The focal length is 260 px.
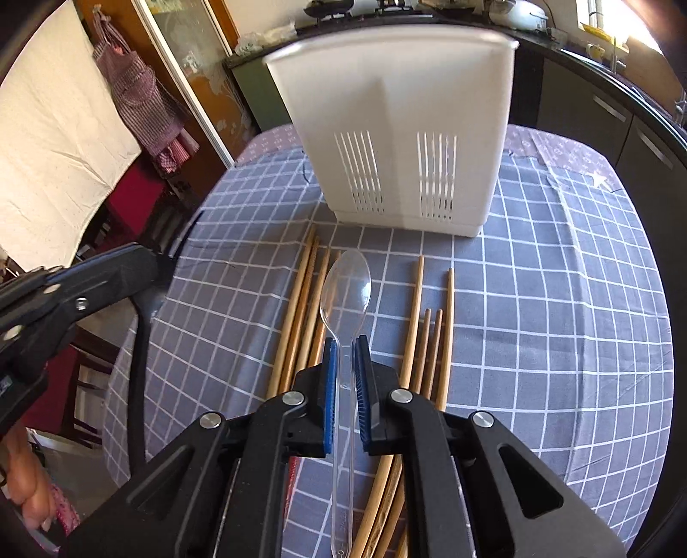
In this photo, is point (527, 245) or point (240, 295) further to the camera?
point (240, 295)

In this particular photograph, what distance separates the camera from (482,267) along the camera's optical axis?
0.608ft

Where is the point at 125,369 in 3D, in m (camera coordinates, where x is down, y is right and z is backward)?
(0.102, -0.254, -0.222)

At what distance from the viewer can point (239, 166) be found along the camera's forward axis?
35.9 cm

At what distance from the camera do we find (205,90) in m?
0.887

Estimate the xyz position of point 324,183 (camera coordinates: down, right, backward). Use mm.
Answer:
(-79, -13, -199)

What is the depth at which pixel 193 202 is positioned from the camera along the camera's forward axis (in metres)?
1.349

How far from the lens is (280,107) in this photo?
1.370 metres

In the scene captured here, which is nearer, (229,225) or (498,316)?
(498,316)

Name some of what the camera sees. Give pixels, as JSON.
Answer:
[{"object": "clear plastic spoon", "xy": [346, 288]}]

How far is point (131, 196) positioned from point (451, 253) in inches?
50.86

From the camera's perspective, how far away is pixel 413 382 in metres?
0.157

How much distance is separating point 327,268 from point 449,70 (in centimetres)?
17.2

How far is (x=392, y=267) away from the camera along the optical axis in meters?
0.205

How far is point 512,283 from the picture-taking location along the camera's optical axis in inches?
6.78

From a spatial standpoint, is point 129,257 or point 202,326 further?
point 202,326

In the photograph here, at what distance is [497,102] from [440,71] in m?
0.034

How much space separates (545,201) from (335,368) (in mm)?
258
